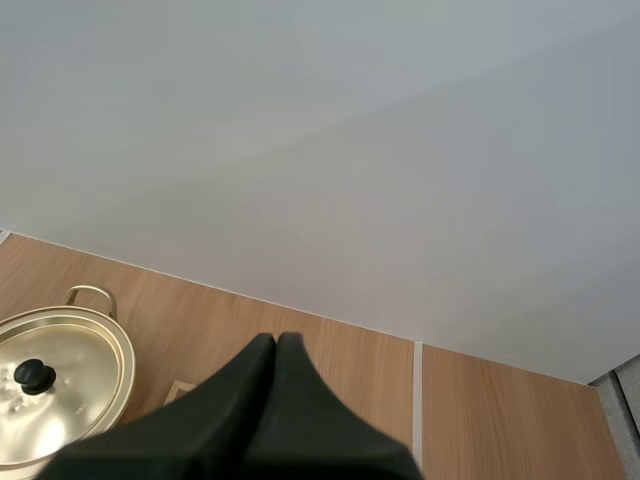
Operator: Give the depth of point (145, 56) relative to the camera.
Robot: 12.9 inches
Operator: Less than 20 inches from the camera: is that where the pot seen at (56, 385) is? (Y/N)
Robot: Y
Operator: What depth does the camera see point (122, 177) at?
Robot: 17.2 inches
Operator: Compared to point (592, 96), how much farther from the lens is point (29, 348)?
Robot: 3.8 inches
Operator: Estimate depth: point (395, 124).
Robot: 13.0 inches
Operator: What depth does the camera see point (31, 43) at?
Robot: 13.3 inches
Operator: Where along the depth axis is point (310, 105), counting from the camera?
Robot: 13.1 inches
